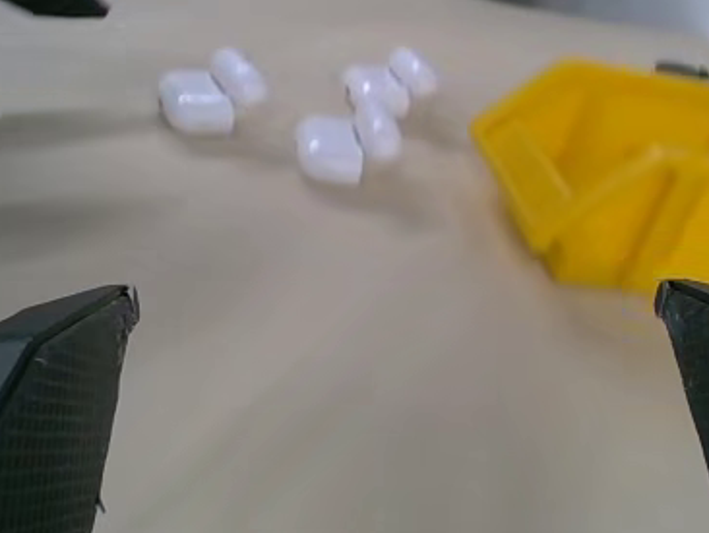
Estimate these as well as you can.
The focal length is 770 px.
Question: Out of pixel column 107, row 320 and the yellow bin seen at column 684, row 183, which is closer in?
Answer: pixel column 107, row 320

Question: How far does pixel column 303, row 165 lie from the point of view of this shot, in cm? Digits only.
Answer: 41

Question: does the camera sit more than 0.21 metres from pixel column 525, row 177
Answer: Yes.

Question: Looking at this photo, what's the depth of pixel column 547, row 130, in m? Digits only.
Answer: 0.43

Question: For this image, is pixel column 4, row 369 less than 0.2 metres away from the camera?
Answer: Yes.

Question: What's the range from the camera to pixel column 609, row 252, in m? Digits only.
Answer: 0.35

